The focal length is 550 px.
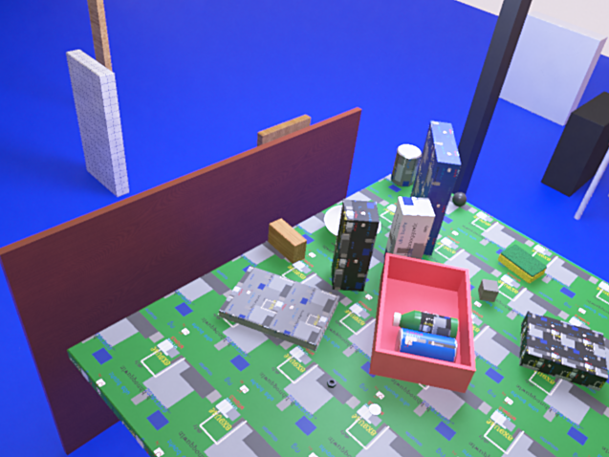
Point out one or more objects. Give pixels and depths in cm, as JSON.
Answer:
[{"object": "can", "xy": [426, 345], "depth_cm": 112.0}, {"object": "box", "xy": [563, 351], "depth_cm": 116.5}, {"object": "book", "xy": [280, 308], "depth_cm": 122.1}]

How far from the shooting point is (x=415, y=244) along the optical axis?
4.300 ft

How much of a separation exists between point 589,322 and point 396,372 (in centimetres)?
54.1

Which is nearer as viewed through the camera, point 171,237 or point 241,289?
point 241,289

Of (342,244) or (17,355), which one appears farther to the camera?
(17,355)

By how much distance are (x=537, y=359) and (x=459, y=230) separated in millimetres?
474

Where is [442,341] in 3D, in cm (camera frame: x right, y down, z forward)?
(28.4, 23.4, 112.6)

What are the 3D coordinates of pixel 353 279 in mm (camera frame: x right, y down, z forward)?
(115, 120, 1289)

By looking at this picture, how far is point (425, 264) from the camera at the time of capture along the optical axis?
1305mm

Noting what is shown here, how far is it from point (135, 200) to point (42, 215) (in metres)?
1.35

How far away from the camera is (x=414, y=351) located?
3.672 ft

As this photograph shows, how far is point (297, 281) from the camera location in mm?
1322

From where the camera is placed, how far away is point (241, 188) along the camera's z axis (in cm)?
159.1

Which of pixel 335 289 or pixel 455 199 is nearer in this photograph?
pixel 335 289

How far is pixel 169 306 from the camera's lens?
1227 mm

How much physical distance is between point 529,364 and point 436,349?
0.23 metres

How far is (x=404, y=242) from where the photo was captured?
4.282 ft

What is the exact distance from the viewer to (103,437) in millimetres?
1707
